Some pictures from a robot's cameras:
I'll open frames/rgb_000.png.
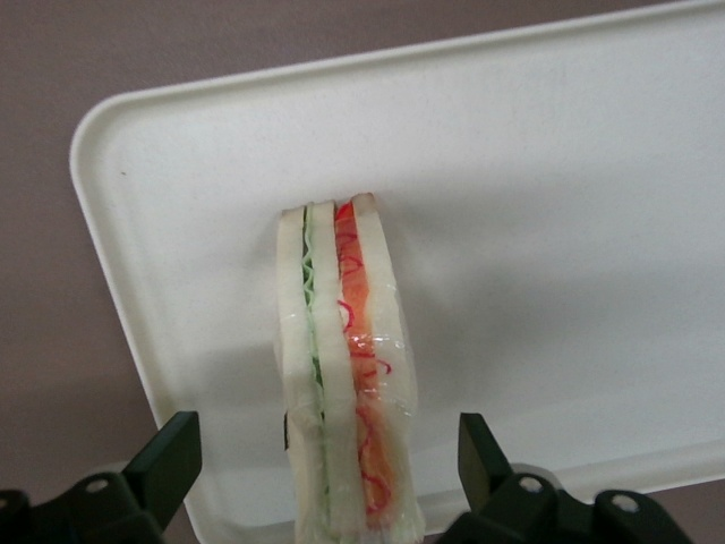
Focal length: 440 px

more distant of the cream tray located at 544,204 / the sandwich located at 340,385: cream tray
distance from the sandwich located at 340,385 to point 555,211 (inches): 6
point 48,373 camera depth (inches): 9
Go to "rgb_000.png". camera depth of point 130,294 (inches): 9
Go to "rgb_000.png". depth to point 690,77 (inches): 8
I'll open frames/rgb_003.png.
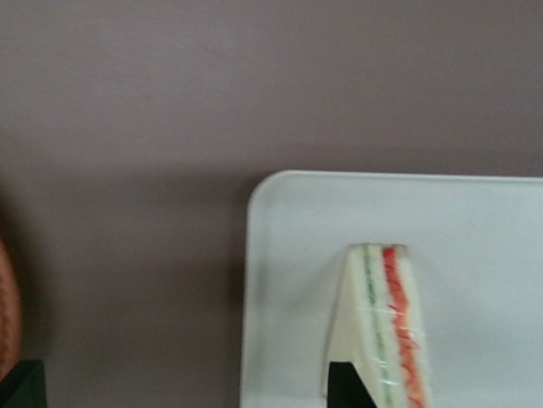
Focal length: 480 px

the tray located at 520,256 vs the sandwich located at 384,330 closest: sandwich
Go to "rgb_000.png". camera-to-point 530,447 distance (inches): 10
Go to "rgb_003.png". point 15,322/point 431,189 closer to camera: point 15,322
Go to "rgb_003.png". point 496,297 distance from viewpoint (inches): 17
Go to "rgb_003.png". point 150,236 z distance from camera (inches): 15
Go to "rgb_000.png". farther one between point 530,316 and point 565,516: point 530,316
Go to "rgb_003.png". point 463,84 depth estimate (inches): 15
